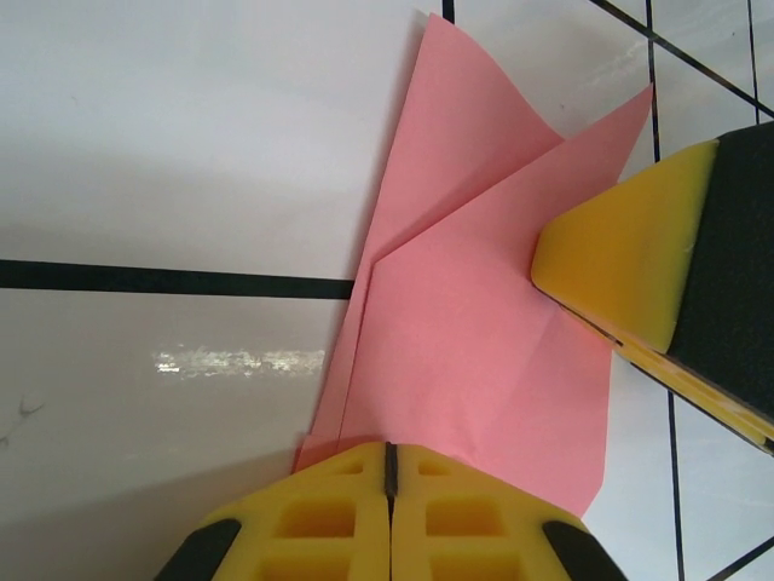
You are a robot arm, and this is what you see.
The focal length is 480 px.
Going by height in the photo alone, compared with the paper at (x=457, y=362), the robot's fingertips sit lower.
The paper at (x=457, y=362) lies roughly 1.2 inches from the fingertips.
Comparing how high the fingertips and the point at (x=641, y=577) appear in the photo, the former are higher.
